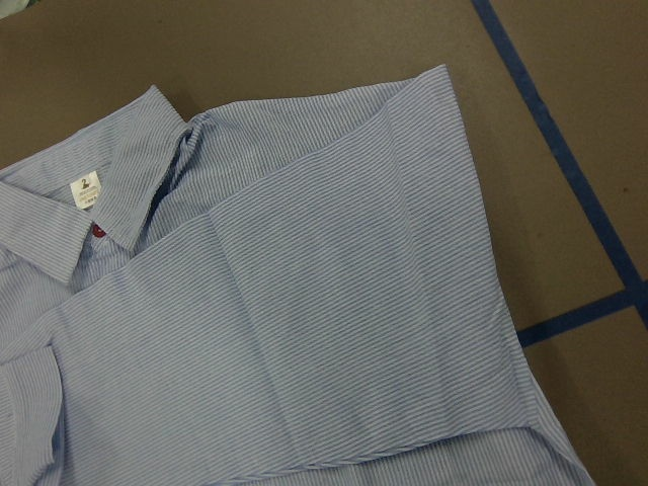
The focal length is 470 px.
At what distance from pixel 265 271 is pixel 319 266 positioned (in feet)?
0.123

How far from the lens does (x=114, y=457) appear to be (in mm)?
323

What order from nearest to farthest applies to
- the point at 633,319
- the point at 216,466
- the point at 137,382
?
the point at 633,319 < the point at 216,466 < the point at 137,382

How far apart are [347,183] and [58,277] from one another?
0.221 m

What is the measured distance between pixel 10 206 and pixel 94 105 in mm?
101

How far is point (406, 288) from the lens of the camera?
0.288 m

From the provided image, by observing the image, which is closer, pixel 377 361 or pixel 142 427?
pixel 377 361

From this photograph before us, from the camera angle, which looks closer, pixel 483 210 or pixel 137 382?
pixel 483 210

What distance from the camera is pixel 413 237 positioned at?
288mm

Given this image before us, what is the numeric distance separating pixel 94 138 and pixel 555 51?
33.5 centimetres

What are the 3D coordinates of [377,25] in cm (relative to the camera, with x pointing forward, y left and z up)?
(32.8, -3.6, 15.1)

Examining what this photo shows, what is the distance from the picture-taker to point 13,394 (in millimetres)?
348

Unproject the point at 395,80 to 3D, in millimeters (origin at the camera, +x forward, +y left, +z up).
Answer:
(319, -48, 110)

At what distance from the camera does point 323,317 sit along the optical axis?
302 mm

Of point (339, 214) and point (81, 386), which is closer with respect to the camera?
point (339, 214)

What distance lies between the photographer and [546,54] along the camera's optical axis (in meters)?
0.298

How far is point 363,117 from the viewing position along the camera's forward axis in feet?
1.043

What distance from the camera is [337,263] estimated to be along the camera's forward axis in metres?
0.302

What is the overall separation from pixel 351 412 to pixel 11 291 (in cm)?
28.0

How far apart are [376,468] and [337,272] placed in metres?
0.119

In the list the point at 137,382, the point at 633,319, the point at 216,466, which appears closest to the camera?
the point at 633,319

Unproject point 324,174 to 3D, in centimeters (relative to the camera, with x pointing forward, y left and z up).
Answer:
(31.4, 0.1, 4.5)

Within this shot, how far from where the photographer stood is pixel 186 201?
33.8 centimetres
